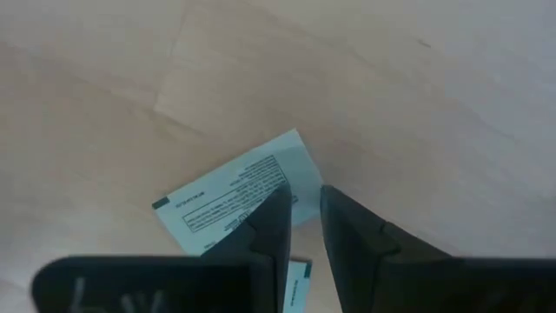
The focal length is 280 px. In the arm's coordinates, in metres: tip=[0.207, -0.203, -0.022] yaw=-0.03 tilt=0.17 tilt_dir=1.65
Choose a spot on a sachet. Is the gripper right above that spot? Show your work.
Sachet: at (237, 201)
Spot straight below the gripper: (303, 201)
Offset right in the picture: about -0.024 m
Offset up in the picture: about 0.004 m
Picture right, in the arm's axes = (cos(yaw), sin(yaw)) = (cos(-0.03), sin(-0.03)) = (1.000, -0.030)
Picture up, in the arm's axes = (-sin(yaw), cos(yaw)) = (0.030, 1.000)
Move = offset right * picture right + offset up * picture up = -0.024 * (1.000, -0.030) + 0.004 * (0.030, 1.000) = (-0.024, 0.005) m
Target = tip + move = (0.207, -0.203) + (-0.024, 0.005) = (0.183, -0.198) m
Distance to move = sqrt((-0.024)^2 + 0.005^2) = 0.025 m
Lined up (within 0.02 m)? 0.025 >= 0.02, so no
